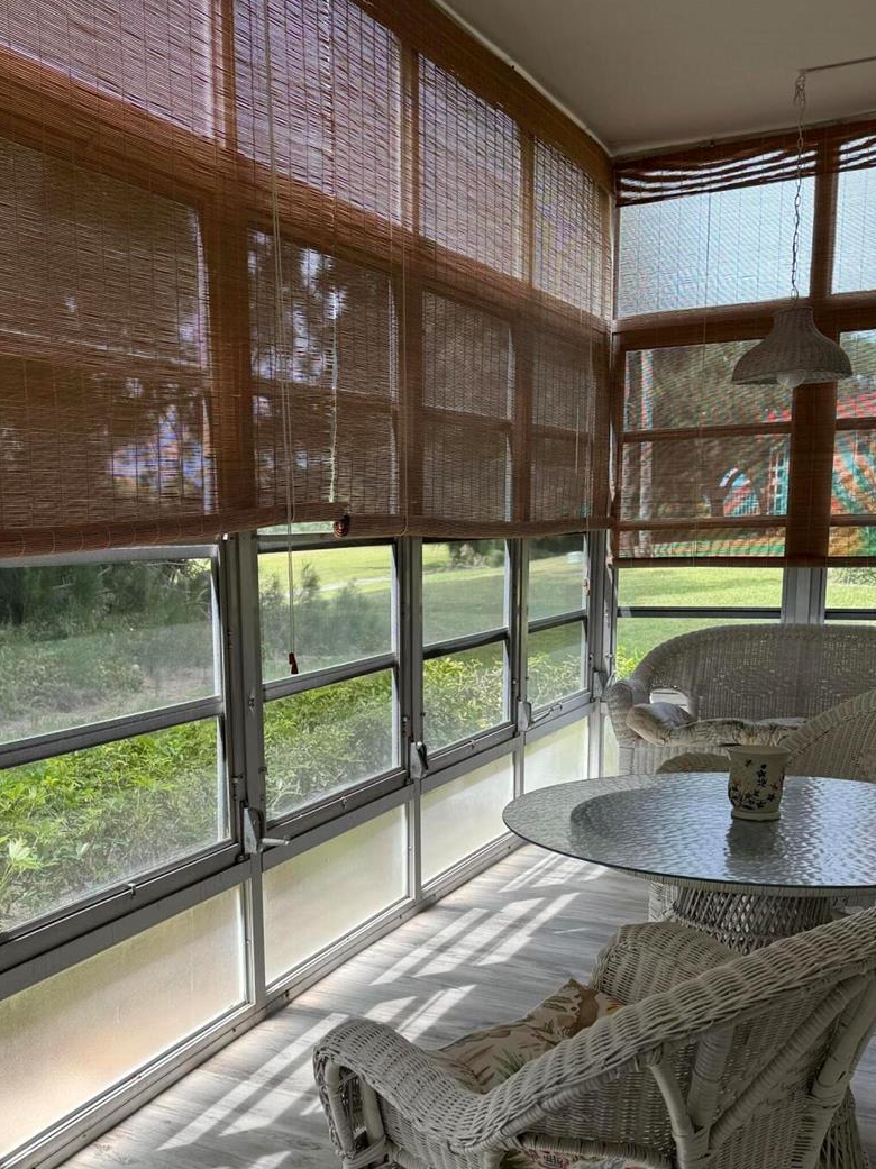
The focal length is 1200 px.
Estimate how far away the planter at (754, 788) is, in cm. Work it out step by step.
Opposite edges: (758, 746), (758, 822)
Real size ≈ 14.5 cm
Size in pixels = 822 − 746 = 76 px
Depth = focal length × real size ÷ size in pixels = 1200 × 14.5 ÷ 76 = 228.9 cm
